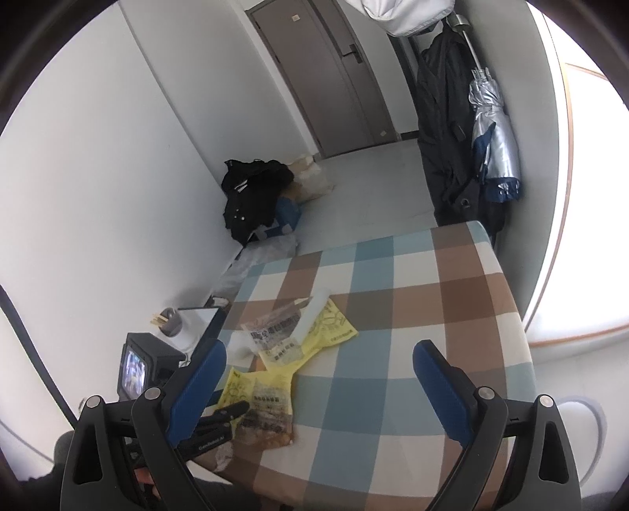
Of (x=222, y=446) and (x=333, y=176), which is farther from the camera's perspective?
(x=333, y=176)

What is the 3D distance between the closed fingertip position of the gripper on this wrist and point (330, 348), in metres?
0.174

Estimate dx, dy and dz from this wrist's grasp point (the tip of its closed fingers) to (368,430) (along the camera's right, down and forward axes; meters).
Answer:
(0.046, 0.120, 0.072)

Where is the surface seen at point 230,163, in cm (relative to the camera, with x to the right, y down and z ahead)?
(-54.4, -65.7, 128.0)

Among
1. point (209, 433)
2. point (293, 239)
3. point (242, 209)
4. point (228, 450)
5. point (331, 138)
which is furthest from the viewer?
point (331, 138)

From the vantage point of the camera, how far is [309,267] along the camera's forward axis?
0.422m

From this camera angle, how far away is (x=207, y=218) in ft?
3.963

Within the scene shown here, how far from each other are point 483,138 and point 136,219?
1.216 metres

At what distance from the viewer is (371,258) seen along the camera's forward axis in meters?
0.372

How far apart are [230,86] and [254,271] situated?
1.713 metres

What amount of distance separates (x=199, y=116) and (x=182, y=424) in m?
1.619

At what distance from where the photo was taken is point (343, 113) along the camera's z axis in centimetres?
202.1

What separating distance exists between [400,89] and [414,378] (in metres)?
2.383

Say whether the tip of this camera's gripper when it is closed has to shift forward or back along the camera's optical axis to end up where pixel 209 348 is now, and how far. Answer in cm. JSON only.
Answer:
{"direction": "back", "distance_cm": 3.5}

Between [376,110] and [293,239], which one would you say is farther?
[376,110]

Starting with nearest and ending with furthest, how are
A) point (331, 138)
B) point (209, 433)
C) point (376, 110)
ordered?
point (209, 433) → point (376, 110) → point (331, 138)

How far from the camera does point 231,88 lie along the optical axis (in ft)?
4.371

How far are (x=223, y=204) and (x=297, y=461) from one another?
1377 millimetres

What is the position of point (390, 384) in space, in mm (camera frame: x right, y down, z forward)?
(73, 117, 228)

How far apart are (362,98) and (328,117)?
1.366ft

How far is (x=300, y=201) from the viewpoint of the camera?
1673 millimetres

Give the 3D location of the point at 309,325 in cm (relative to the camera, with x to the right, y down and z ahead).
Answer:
(-1.4, 6.5, 29.5)

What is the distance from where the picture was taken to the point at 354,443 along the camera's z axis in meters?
0.196

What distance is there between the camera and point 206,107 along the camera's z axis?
116.0cm

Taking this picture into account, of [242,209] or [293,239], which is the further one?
[293,239]

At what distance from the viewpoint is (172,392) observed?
0.067m

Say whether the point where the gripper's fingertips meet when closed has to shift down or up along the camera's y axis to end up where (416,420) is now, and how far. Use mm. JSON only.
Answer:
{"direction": "down", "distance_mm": 105}
